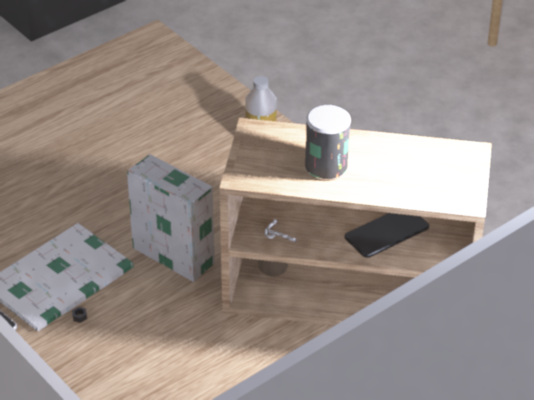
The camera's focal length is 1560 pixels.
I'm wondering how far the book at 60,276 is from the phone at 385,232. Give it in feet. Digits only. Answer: 2.0
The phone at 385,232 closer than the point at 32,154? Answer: yes
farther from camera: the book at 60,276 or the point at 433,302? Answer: book at 60,276
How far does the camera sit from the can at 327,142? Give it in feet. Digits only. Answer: 8.5
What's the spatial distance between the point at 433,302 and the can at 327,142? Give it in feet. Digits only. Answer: 1.5
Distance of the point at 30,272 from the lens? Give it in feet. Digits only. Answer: 9.5
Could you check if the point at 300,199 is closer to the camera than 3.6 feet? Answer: no
